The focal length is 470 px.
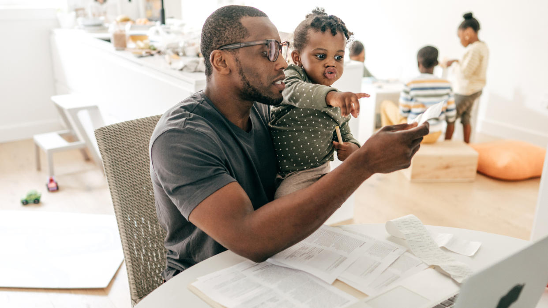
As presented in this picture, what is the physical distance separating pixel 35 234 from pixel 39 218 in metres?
0.20

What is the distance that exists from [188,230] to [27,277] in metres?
1.48

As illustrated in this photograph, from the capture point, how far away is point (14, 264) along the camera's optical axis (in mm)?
2354

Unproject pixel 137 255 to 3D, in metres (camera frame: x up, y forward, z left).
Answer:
(-0.30, 1.38, 0.40)

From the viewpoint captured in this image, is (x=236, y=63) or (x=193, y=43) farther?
(x=193, y=43)

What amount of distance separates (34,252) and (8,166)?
1.48 meters

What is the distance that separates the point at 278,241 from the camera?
3.30 feet

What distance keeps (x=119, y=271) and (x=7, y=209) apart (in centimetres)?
114

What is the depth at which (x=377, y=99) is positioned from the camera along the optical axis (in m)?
4.25

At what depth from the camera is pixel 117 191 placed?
132cm

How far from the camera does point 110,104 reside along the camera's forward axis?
11.1ft

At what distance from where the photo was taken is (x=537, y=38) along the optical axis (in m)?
4.03

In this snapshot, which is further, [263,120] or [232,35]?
[263,120]

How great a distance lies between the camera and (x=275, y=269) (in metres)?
1.03

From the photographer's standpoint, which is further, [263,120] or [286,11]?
[286,11]

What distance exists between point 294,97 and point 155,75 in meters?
1.50

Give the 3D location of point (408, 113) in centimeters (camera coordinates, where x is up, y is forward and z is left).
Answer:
(32, 368, -106)

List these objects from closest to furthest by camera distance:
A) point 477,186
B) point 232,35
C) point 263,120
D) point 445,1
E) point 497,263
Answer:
1. point 497,263
2. point 232,35
3. point 263,120
4. point 477,186
5. point 445,1

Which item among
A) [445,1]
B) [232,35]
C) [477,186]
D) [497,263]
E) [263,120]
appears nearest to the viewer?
[497,263]

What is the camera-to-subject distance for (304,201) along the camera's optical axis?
100 centimetres

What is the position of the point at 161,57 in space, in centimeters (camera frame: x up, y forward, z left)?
(59, 285, 69)

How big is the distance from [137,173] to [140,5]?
3952 millimetres

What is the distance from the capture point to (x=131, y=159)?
4.46 ft
